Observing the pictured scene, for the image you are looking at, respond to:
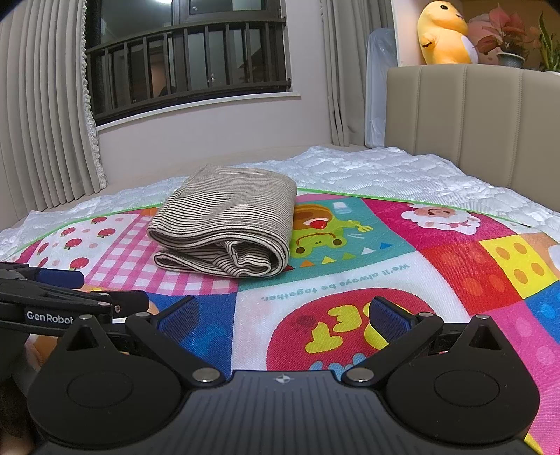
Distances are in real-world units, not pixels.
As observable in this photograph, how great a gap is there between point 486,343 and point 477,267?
0.188m

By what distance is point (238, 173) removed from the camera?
0.360 m

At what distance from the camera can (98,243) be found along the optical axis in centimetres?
30.1

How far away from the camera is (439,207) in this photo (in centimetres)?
35.0

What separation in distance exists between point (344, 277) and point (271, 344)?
9.6 cm

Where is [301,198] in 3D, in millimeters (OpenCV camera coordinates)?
(30, -64, 424)

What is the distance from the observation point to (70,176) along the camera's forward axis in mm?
1074

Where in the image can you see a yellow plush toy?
(445, 31)

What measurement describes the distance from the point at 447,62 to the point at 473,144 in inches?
13.71

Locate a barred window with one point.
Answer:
(189, 63)

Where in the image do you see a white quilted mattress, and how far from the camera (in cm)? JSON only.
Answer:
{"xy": [368, 168], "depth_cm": 58.8}

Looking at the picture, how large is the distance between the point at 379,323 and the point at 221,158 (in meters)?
1.488

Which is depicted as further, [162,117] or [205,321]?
[162,117]

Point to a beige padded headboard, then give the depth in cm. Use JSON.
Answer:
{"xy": [472, 116], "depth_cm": 49.9}

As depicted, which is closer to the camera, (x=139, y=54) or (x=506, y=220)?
(x=506, y=220)

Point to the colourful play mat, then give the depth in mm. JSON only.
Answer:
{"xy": [455, 265], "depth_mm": 210}

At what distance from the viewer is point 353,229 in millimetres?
319

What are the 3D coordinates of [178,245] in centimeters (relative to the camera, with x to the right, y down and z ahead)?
(-10.9, 0.9, 26.0)

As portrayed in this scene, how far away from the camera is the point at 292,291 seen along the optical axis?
231mm

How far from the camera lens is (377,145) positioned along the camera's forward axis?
55.84 inches

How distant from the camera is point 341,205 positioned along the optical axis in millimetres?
387

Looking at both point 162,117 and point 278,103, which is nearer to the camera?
point 162,117
